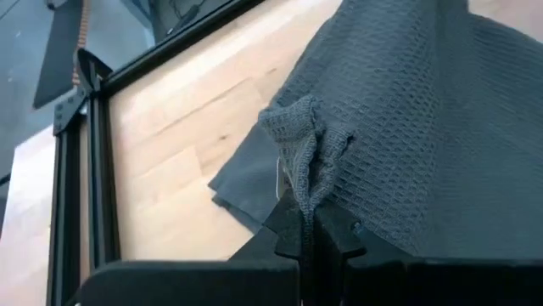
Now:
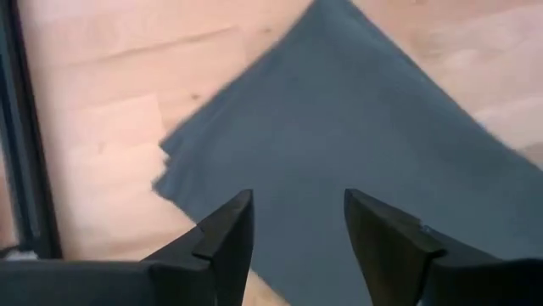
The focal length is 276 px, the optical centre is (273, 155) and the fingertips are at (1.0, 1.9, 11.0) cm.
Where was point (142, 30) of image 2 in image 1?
[182, 105]
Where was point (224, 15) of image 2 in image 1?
[238, 73]
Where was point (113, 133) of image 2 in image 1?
[164, 185]
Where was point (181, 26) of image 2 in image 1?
[209, 92]
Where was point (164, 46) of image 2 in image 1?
[197, 110]
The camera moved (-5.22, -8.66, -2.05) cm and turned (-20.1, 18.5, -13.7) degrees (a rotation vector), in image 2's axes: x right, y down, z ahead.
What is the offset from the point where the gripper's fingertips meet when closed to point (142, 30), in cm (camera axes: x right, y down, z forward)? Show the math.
In image 1: (182, 105)
Lens distortion: small
With the camera's turn undone = (182, 105) rotated by (20.1, -18.5, 13.7) degrees = (74, -73)
Shift in y = -73 - 30 = -103 px
Pixels from centre = -73 - 155 = -228 px
Depth = (focal length * move down - pixels from centre * move ahead) / shift = (276 * (-8.66) - (-228) * (-2.05)) / (-103) = (-2390.16 - 467.4) / (-103) = -2857.56 / (-103) = 27.7 cm
Right of the camera ≈ -13.5 cm
Down from the camera ≈ -12.8 cm
From the fingertips = (right, down, depth) - fingertips = (-13.5, -12.8, 27.7) - (1.0, 1.9, 11.0) = (-14.5, -14.7, 16.7) cm
Between the fingers? no
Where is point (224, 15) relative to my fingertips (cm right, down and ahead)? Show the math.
In image 1: (238, 73)
Lens distortion: small
With the camera's turn undone = (238, 73) rotated by (20.1, -18.5, 13.7) degrees = (164, -88)
Shift in y = -88 - 15 = -103 px
Pixels from centre = -88 - 155 = -243 px
Depth = (focal length * move down - pixels from centre * move ahead) / shift = (276 * (-8.66) - (-243) * (-2.05)) / (-103) = (-2390.16 - 498.15) / (-103) = -2888.31 / (-103) = 28.0 cm
Right of the camera ≈ -5.1 cm
Down from the camera ≈ -14.3 cm
From the fingertips = (right, down, depth) - fingertips = (-5.1, -14.3, 28.0) - (1.0, 1.9, 11.0) = (-6.1, -16.2, 17.0) cm
Between the fingers? no
